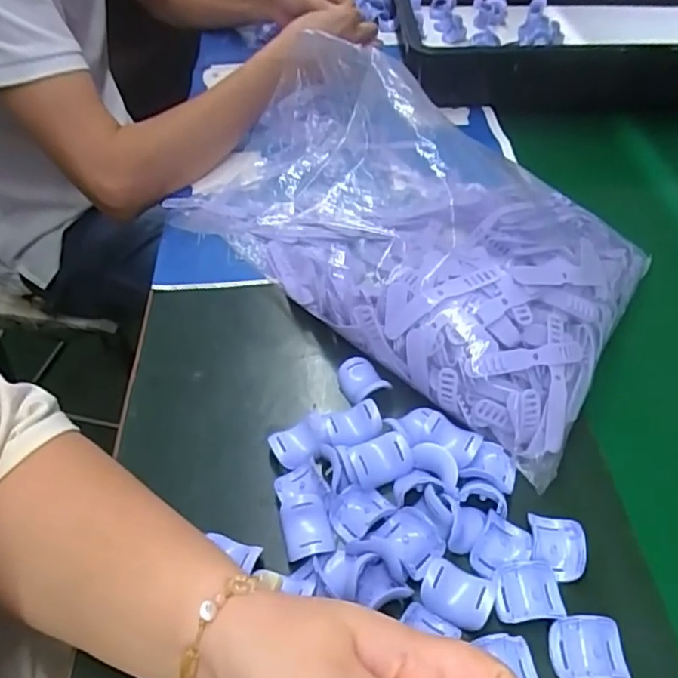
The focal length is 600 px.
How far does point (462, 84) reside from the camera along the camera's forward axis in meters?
0.75

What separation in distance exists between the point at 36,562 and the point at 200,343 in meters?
0.22

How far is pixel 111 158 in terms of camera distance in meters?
0.57

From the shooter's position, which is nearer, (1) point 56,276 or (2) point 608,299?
(2) point 608,299

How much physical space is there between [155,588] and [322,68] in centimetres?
46.0

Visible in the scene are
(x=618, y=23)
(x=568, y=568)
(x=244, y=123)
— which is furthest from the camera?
(x=618, y=23)

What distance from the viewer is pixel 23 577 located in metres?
0.30

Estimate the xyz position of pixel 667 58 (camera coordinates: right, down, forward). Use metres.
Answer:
(0.400, -0.342, 0.728)

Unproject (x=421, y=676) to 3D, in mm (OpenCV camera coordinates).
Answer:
(32, 129, 229)

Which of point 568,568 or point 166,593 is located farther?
point 568,568

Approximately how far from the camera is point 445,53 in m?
0.70

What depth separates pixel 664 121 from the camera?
0.78 meters

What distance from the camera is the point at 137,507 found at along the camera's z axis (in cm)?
32.0

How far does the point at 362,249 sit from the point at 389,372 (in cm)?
14.1

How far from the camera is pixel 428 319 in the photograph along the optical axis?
408 mm

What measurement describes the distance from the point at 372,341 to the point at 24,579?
0.851ft

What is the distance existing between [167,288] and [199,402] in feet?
0.44

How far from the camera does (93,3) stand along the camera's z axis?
0.75 metres

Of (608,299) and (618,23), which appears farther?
(618,23)

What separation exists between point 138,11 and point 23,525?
96.4cm

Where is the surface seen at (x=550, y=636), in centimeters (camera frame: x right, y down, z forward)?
(11.5, 16.2, 32.6)

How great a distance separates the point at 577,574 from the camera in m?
0.35

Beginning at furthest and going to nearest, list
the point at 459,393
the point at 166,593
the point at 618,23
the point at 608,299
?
1. the point at 618,23
2. the point at 608,299
3. the point at 459,393
4. the point at 166,593
